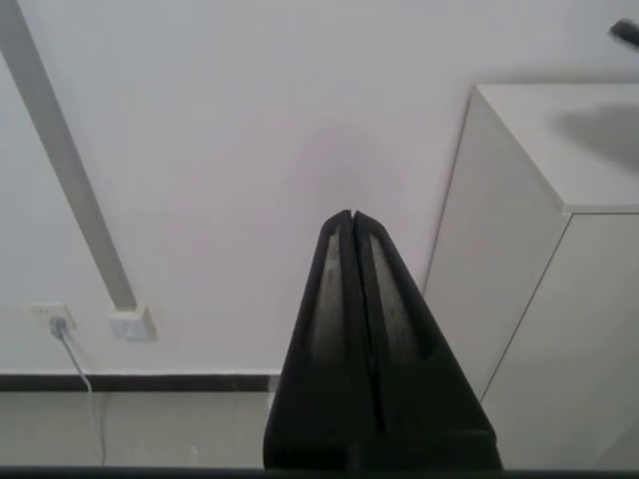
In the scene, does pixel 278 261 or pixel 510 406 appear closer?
pixel 510 406

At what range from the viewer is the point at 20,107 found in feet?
1.75

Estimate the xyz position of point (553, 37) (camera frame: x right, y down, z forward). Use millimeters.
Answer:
(273, -236, 512)

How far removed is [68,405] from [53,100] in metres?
0.70

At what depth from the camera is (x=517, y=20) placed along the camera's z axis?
19.60 inches

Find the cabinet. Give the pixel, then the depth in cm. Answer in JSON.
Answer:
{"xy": [638, 319], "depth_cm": 44.1}

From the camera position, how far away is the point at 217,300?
0.78m

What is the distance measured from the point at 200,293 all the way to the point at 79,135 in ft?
1.05

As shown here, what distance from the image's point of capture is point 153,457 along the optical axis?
0.86 m

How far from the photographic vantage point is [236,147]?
1.909ft

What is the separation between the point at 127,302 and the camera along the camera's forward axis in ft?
2.50

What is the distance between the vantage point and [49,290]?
2.454ft

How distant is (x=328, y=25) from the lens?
49.2 centimetres

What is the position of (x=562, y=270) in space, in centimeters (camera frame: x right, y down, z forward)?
(21.1, 2.7, 37.9)

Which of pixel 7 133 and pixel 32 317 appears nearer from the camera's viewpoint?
pixel 7 133

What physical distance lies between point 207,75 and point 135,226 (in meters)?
0.27

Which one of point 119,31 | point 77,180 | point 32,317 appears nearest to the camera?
point 119,31

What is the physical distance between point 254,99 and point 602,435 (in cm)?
70.2
